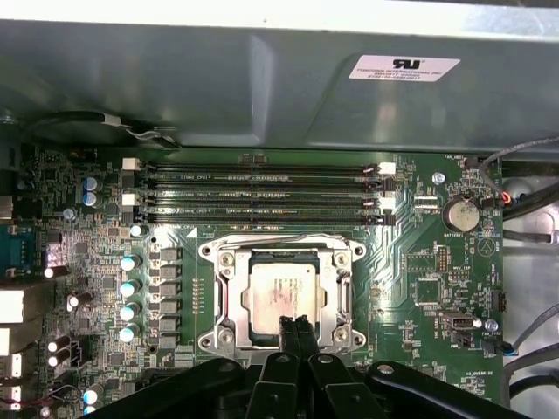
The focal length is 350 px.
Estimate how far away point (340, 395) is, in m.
0.087
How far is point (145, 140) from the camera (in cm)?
20.5
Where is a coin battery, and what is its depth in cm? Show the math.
Location: (459, 213)
Opposite edges: (442, 214), (479, 214)
Apparent size = 479 - 442 = 37 px
Physical size ≈ 2.3 cm
Depth = focal length · physical size / apparent size = 350 · 2.3 / 37 = 21.8 cm
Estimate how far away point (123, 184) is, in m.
0.194
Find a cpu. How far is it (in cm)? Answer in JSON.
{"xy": [277, 292], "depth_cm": 20.8}
